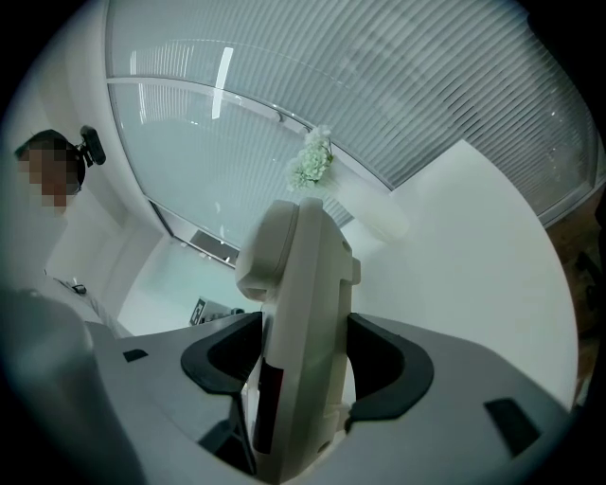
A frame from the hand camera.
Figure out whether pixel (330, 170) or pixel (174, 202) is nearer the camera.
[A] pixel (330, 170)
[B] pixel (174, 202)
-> A
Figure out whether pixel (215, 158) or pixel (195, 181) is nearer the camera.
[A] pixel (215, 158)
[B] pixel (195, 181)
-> A
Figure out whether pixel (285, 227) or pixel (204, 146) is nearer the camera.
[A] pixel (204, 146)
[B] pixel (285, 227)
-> B
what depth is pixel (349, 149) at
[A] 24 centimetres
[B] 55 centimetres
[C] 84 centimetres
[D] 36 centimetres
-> D
